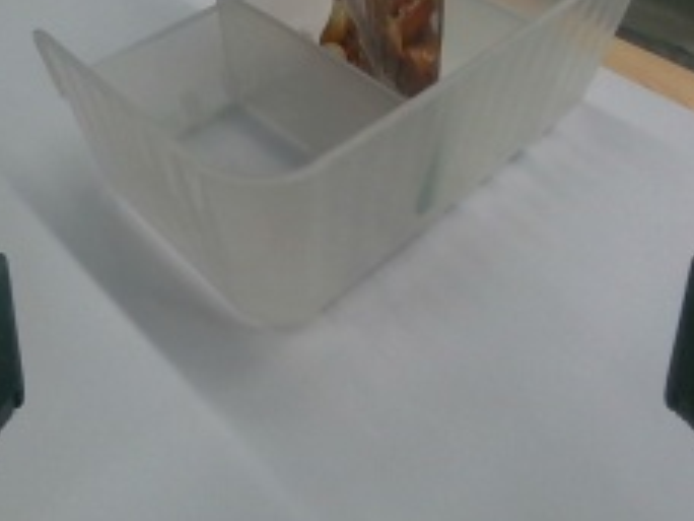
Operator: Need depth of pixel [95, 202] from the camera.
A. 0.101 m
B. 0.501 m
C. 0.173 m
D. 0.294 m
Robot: D.
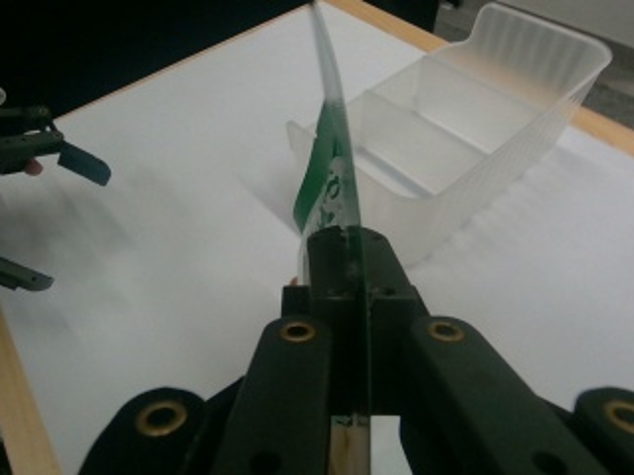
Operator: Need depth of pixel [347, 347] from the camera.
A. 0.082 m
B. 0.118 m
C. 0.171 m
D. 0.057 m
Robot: A.
